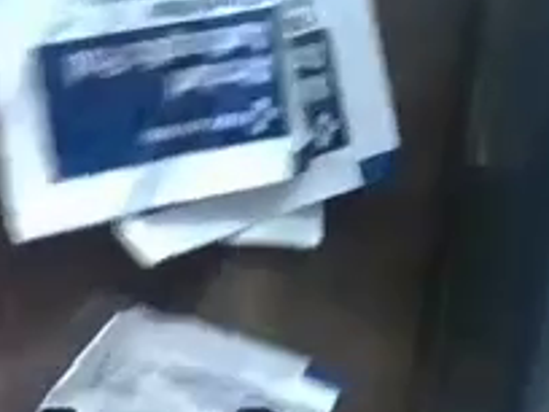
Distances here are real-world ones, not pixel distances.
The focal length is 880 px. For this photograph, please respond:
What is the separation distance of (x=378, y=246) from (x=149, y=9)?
65 millimetres

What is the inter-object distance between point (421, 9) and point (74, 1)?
0.067m

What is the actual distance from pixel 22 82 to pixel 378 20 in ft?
0.218

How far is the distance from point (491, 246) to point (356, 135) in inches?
1.55

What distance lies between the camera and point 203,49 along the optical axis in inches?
5.16

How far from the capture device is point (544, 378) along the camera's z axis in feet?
0.558

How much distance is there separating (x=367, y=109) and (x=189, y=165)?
34 mm

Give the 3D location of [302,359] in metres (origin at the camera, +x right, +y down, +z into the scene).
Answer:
(0.005, 0.029, 0.164)

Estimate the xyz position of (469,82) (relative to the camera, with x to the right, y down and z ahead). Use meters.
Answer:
(0.033, -0.022, 0.169)

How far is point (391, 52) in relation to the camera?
16.1 cm

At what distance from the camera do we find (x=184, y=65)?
0.130m

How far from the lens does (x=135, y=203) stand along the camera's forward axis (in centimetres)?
13.0

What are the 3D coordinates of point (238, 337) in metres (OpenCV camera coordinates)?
(-0.007, 0.024, 0.156)

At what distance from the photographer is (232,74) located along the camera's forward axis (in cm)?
13.4

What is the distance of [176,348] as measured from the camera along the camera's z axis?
0.148 m

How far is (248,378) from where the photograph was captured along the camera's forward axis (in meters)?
0.155

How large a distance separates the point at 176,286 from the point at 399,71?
0.054m

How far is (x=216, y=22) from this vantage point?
132 mm
